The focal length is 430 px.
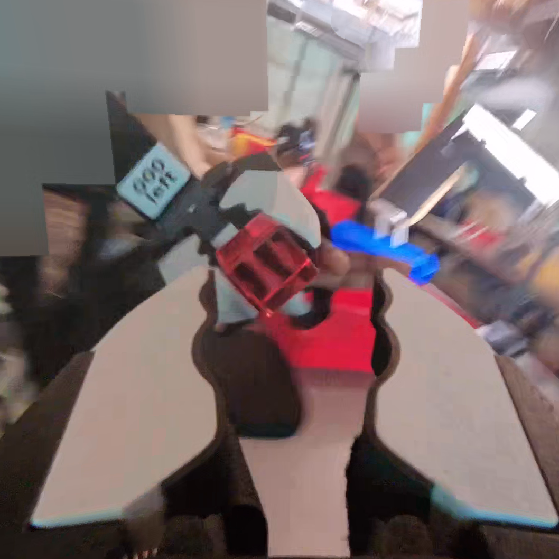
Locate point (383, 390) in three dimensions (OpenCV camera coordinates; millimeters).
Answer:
(21, 22, 81)

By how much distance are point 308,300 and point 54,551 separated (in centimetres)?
22.2

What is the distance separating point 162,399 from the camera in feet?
0.262

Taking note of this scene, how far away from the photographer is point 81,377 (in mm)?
85

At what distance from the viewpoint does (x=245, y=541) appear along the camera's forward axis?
0.296 meters

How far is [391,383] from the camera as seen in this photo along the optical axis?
8.3 centimetres

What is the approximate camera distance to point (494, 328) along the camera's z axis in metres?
0.851

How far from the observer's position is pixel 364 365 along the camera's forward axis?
60.2 centimetres

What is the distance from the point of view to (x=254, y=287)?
15.0 cm

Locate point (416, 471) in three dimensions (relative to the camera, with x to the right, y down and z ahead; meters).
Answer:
(0.022, 0.031, 0.065)

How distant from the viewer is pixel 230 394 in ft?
1.405

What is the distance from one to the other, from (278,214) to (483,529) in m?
0.128

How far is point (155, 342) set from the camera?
95 mm

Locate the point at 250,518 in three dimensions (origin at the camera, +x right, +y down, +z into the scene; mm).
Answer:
(-21, 178, 308)
